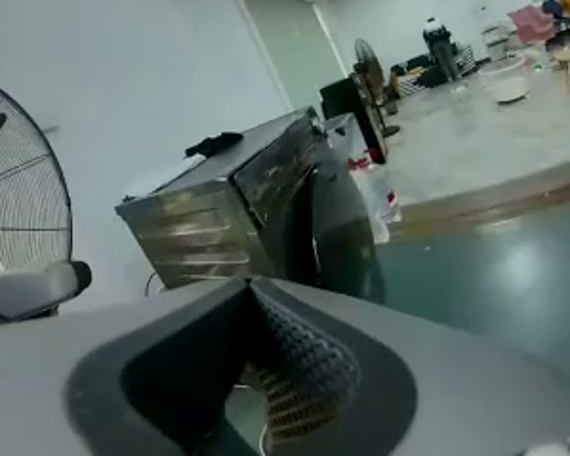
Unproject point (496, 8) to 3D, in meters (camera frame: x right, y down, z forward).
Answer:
(4.330, -3.855, 3.903)

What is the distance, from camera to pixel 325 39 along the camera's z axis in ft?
15.67

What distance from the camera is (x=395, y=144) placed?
11.685ft

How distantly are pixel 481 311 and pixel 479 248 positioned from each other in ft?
1.17

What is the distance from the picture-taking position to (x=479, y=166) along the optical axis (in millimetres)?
2214

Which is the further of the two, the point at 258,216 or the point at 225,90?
the point at 225,90

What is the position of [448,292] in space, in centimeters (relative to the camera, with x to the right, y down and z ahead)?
(63.3, 27.6, 110.2)

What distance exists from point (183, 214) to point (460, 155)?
2.76 m

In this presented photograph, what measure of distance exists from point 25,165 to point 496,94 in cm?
445.8

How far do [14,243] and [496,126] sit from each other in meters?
3.71

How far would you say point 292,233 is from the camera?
0.70 metres

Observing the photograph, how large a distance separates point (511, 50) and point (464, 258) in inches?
228.32

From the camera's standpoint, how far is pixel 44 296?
0.14 meters

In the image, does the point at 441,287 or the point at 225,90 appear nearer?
the point at 441,287

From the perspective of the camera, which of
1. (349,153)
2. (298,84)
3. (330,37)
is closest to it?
(349,153)

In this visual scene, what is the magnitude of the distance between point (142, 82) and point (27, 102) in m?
0.59

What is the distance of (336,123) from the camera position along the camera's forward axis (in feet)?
7.63

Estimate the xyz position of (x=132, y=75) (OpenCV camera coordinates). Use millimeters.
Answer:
(-760, -722, 1164)

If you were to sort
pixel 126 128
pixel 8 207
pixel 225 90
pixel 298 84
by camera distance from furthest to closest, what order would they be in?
1. pixel 298 84
2. pixel 225 90
3. pixel 126 128
4. pixel 8 207

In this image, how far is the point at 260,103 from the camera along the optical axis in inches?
84.79

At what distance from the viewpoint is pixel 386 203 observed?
189.0 centimetres

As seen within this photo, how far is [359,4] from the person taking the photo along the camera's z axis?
4.81 meters

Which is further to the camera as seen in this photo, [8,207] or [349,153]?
[349,153]
